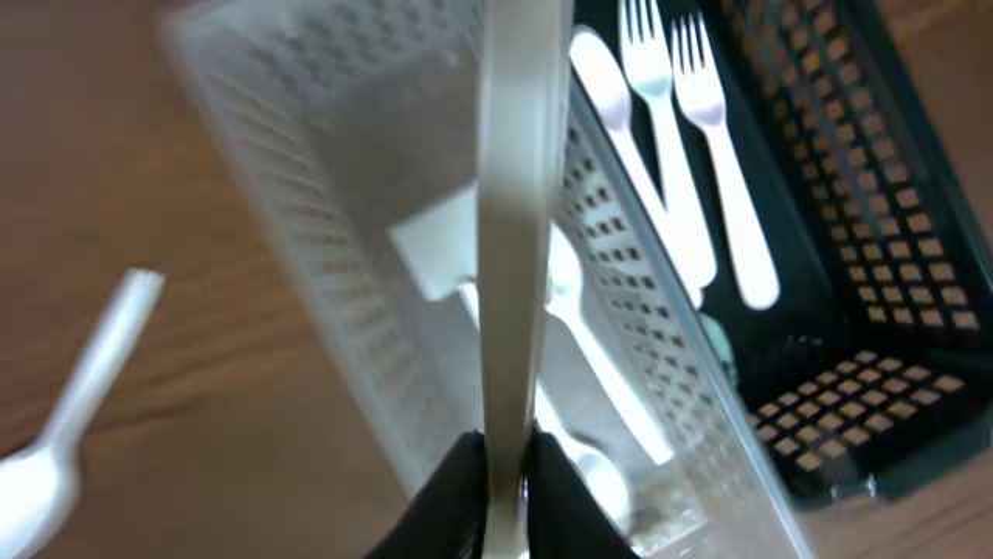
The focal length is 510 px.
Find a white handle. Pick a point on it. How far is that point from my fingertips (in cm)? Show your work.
Where the fingertips would meet: pixel (493, 459), depth ≈ 9.5 cm
White handle: pixel (756, 277), depth ≈ 27.5 cm
Forward = object depth − fingertip depth = 27.5 − 9.5 = 18.0 cm
Right of the fingertips ≈ 14.2 cm
Down from the fingertips ≈ -3.6 cm
Total distance = √(forward² + right² + down²) = √(18.0² + 14.2² + (-3.6)²) = 23.2 cm
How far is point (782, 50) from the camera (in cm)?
23.8
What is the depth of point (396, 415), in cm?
20.4
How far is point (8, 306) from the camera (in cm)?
26.3
